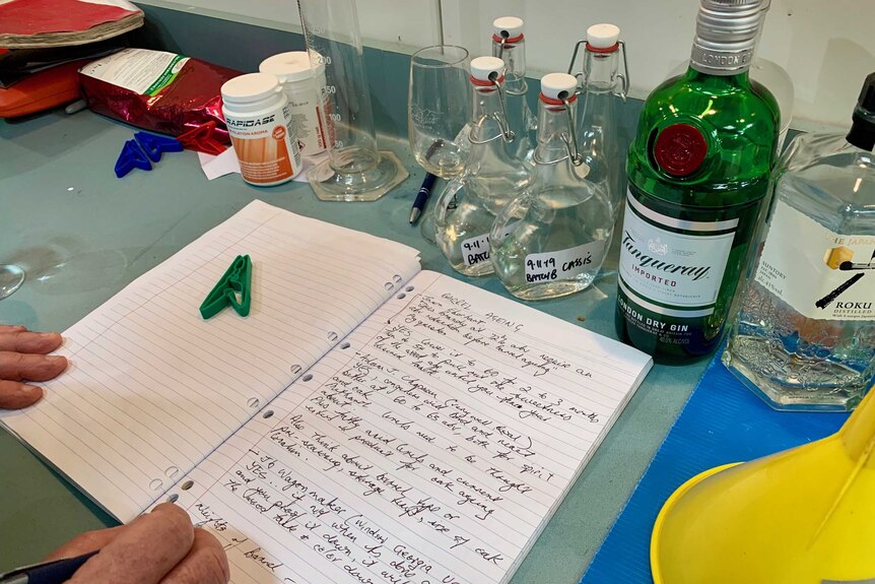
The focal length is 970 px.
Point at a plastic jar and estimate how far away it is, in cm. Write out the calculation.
Pixel: (261, 129)
Edges: (245, 75), (277, 184)
Size in the image = √((277 - 245)² + (184 - 75)²) = 114 px
True size ≈ 10.0 cm
Distance from the camera = focal length × true size / size in the image = 970 × 10.0 / 114 = 85.1 cm
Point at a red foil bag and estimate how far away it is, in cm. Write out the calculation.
Pixel: (156, 89)
Edges: (79, 79), (219, 100)
Size in the image = √((219 - 79)² + (100 - 79)²) = 142 px
True size ≈ 14.5 cm
Distance from the camera = focal length × true size / size in the image = 970 × 14.5 / 142 = 99.0 cm
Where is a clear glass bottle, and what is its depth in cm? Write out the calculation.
Pixel: (553, 209)
Edges: (543, 299), (565, 73)
Size in the image = √((565 - 543)² + (299 - 73)²) = 227 px
True size ≈ 16.8 cm
Distance from the camera = focal length × true size / size in the image = 970 × 16.8 / 227 = 71.8 cm
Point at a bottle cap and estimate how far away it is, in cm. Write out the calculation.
Pixel: (290, 66)
Edges: (258, 66), (324, 67)
Size in the image = √((324 - 258)² + (67 - 66)²) = 66 px
True size ≈ 6.0 cm
Distance from the camera = focal length × true size / size in the image = 970 × 6.0 / 66 = 88.2 cm
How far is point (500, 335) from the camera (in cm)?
70.7
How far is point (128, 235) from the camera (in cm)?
85.6
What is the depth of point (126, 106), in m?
1.005
